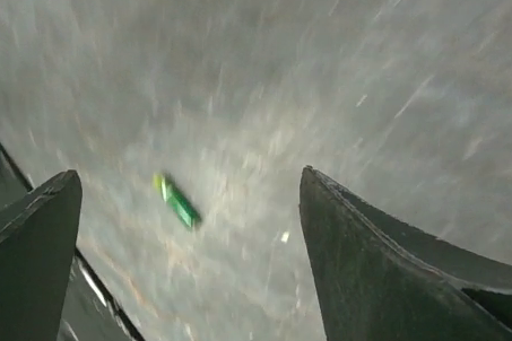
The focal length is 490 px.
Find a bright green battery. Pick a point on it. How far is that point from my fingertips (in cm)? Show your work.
Where the fingertips would meet: at (188, 180), depth: about 14.9 cm
Bright green battery: at (173, 197), depth: about 34.4 cm
Ahead = object depth - fingertip depth = 34.4 - 14.9 = 19.5 cm
Right of the fingertips: about -1.2 cm
Down from the fingertips: about 3.4 cm
Distance = sqrt(ahead^2 + right^2 + down^2) = sqrt(19.5^2 + (-1.2)^2 + 3.4^2) = 19.8 cm
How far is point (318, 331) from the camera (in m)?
0.292
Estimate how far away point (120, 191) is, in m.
0.365
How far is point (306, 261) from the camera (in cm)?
30.0
